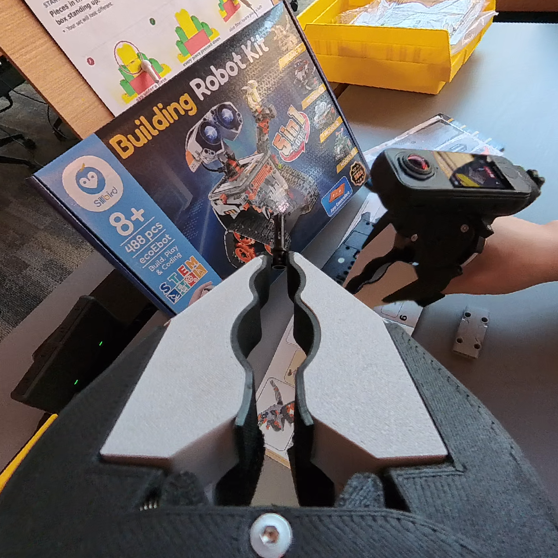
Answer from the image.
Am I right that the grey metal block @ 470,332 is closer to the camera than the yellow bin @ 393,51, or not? Yes.
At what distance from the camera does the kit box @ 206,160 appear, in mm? 357 mm.
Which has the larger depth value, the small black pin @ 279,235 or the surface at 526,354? The surface at 526,354.
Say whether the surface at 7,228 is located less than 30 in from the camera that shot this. No.
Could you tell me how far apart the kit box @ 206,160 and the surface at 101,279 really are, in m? 0.272 m.
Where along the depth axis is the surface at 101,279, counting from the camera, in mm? 518 mm.
